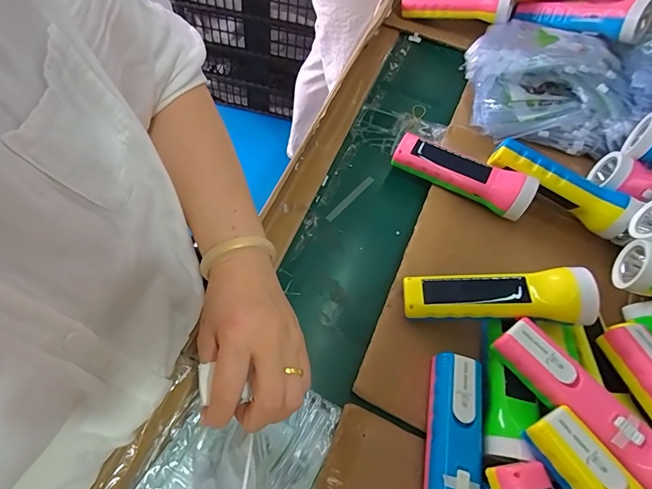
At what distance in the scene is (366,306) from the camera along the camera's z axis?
0.429m

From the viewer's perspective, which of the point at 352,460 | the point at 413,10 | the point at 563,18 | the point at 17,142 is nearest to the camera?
the point at 17,142

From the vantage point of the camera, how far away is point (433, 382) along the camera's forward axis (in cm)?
37.3

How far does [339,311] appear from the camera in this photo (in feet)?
1.401

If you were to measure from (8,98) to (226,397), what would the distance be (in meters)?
0.205

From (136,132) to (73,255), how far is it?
0.320 feet

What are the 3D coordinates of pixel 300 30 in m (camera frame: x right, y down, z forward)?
(-0.081, -0.634, 1.129)

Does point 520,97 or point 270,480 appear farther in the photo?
point 520,97

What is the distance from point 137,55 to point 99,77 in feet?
0.167

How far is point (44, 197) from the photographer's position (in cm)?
18.9

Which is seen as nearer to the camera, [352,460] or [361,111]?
[352,460]

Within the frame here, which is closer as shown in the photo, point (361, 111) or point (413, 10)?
point (361, 111)

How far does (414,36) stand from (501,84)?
0.199 meters

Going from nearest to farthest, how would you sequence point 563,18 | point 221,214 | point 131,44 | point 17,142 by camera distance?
point 17,142 < point 131,44 < point 221,214 < point 563,18

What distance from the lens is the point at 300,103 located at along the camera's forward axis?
113.6 cm

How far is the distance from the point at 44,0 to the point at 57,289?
0.153m

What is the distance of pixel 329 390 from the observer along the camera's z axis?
38.7 centimetres

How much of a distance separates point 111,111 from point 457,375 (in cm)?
35.6

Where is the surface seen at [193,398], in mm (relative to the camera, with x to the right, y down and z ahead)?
(-132, 152, 367)

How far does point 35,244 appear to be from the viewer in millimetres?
187

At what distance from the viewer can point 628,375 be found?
1.218ft

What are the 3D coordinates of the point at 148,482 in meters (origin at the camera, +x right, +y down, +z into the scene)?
(-0.157, 0.210, 0.324)

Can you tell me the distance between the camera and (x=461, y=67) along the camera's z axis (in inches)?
23.39
